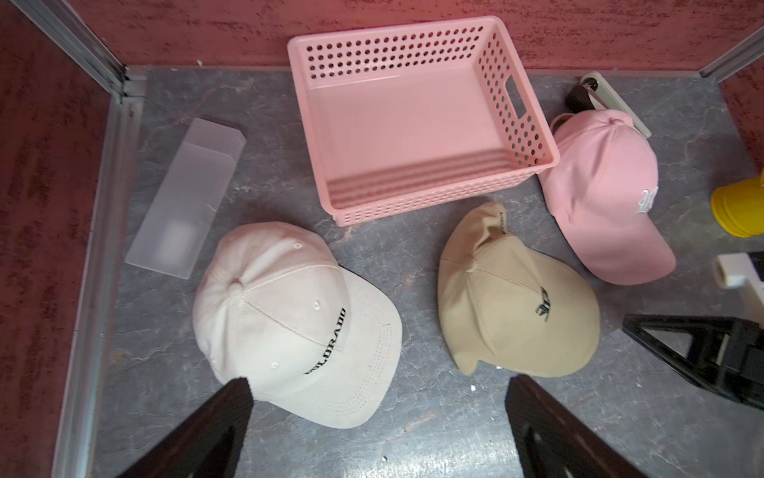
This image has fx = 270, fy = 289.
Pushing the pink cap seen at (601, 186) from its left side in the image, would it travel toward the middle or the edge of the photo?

the edge

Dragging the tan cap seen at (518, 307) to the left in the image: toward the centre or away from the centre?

toward the centre

